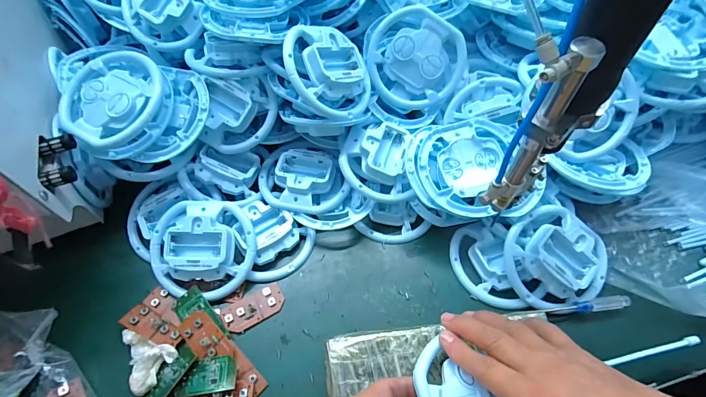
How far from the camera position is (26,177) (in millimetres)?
301

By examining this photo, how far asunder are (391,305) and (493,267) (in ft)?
0.357

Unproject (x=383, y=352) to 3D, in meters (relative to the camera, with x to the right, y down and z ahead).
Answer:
(0.027, 0.136, 0.328)

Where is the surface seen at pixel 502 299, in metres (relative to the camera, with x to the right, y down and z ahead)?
(0.148, 0.100, 0.368)

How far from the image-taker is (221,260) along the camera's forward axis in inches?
14.16

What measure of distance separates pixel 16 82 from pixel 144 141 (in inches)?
4.52

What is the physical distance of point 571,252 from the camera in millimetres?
361

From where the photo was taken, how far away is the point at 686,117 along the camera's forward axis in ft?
1.362

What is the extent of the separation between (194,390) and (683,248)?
0.514m

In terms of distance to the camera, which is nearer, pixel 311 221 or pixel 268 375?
pixel 268 375

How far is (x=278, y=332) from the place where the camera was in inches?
14.08

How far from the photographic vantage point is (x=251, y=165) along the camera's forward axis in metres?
0.418

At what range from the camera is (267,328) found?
1.180ft

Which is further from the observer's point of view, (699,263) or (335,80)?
(699,263)

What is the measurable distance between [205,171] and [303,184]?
107 mm

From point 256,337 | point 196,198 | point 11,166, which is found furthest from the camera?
point 196,198

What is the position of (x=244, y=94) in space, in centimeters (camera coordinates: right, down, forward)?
(-11.1, -10.6, 38.3)

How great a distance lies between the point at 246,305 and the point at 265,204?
0.353ft

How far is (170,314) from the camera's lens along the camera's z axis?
36.4cm

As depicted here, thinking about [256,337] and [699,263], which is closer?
[256,337]

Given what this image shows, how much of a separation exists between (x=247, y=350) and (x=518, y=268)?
0.274 meters

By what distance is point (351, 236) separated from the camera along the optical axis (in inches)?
16.80

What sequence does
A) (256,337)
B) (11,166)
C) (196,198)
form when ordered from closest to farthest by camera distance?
(11,166) → (256,337) → (196,198)
